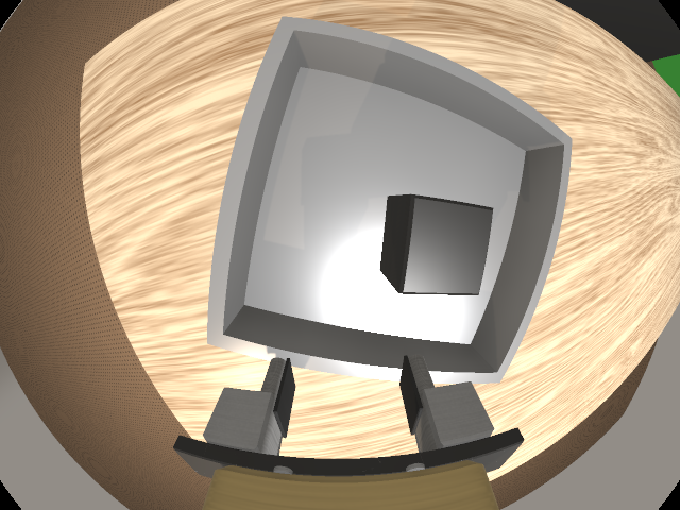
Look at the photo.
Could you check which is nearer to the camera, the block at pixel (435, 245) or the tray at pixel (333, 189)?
block
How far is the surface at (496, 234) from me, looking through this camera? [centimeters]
12.8
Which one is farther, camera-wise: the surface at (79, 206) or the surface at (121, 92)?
surface at (79, 206)
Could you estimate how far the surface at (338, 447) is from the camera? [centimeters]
16.0
